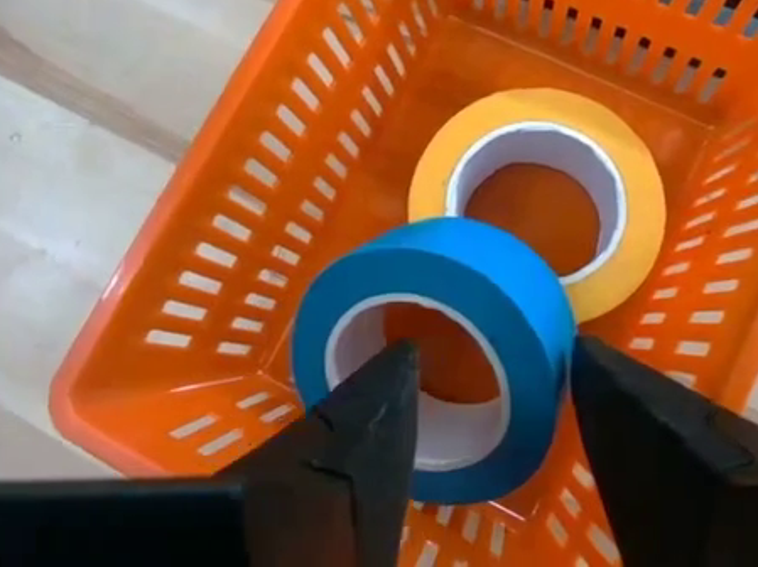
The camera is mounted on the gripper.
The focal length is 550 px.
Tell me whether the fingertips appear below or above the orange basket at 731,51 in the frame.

The fingertips appear below the orange basket at 731,51 in the frame.

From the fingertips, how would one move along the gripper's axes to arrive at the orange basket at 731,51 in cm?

That's 5.8 centimetres to the right, 5.8 centimetres up and 4.7 centimetres forward.

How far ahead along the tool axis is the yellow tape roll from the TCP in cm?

Something like 3.9 centimetres.

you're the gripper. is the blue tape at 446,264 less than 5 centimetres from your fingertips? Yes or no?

Yes

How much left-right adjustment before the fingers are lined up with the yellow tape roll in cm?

It's 1.2 centimetres to the right.

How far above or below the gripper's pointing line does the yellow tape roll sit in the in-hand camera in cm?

4.0 centimetres up in the wrist view.

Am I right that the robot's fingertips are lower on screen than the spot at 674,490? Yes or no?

No.

